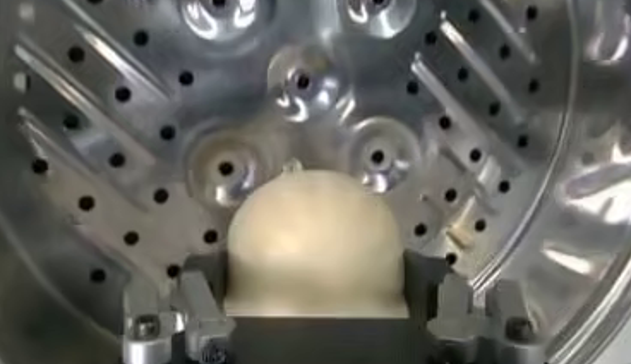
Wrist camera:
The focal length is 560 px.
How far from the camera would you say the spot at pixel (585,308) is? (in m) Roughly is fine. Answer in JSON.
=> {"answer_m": 0.23}
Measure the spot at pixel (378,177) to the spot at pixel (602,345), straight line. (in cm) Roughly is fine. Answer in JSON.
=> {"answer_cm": 11}
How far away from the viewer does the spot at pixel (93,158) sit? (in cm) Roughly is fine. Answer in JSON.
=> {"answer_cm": 23}
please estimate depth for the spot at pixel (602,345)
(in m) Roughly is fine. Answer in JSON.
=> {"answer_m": 0.23}
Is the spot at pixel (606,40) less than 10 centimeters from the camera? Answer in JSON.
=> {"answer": false}
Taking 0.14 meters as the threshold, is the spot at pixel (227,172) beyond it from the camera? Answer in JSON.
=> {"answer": true}
